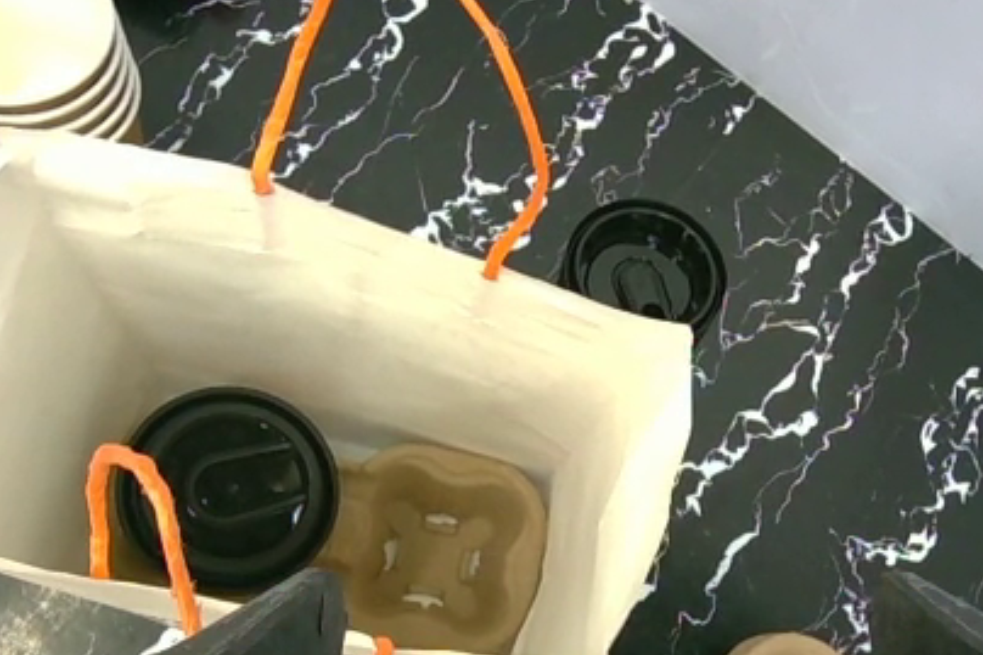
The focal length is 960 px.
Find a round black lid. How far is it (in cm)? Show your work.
Position in the image: (641, 259)
Endpoints: (574, 234), (727, 285)
Size in pixels = √((727 - 574)² + (285 - 234)²) = 161 px
True size ≈ 8.8 cm
Depth = focal length · true size / size in pixels = 960 · 8.8 / 161 = 52.5 cm
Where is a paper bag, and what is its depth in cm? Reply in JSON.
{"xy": [115, 278], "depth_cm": 33.4}
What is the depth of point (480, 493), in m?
0.513
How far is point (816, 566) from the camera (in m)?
0.588
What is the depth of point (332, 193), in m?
0.570
